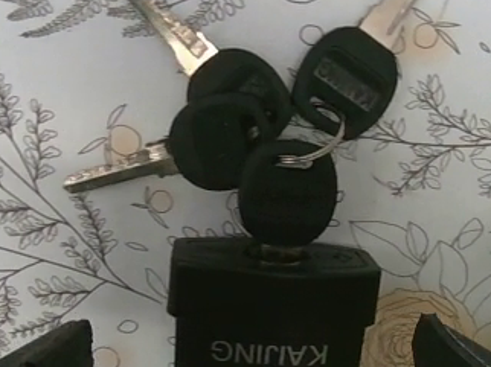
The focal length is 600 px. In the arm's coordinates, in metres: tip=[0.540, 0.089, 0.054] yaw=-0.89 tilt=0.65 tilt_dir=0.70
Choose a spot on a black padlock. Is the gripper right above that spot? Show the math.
Black padlock: at (273, 320)
Spot straight below the gripper: (253, 323)
Gap right in the image ≈ 0.006 m
Gap up in the image ≈ 0.001 m
Image right, in the arm's axes = (cos(yaw), sin(yaw)) = (cos(-0.89), sin(-0.89)) = (0.629, -0.777)
Image up, in the arm's axes = (-sin(yaw), cos(yaw)) = (0.777, 0.629)
Move = gap right × image right + gap up × image up = 0.006 × (0.629, -0.777) + 0.001 × (0.777, 0.629) = (0.005, -0.004) m
Goal = tip + move = (0.540, 0.089) + (0.005, -0.004) = (0.545, 0.085) m
Distance to move = √(0.005² + (-0.004)²) = 0.006 m
Lined up (within 0.02 m)? 0.006 < 0.02, so yes
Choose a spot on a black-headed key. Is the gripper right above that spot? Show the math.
Black-headed key: at (285, 204)
Spot straight below the gripper: (253, 323)
Gap right in the image ≈ 0.008 m
Gap up in the image ≈ 0.031 m
Image right, in the arm's axes = (cos(yaw), sin(yaw)) = (cos(-0.89), sin(-0.89)) = (0.629, -0.777)
Image up, in the arm's axes = (-sin(yaw), cos(yaw)) = (0.777, 0.629)
Move = gap right × image right + gap up × image up = 0.008 × (0.629, -0.777) + 0.031 × (0.777, 0.629) = (0.029, 0.013) m
Goal = tip + move = (0.540, 0.089) + (0.029, 0.013) = (0.569, 0.102) m
Distance to move = √(0.029² + 0.013²) = 0.032 m
Lined up (within 0.02 m)? 0.032 ≥ 0.02, so no
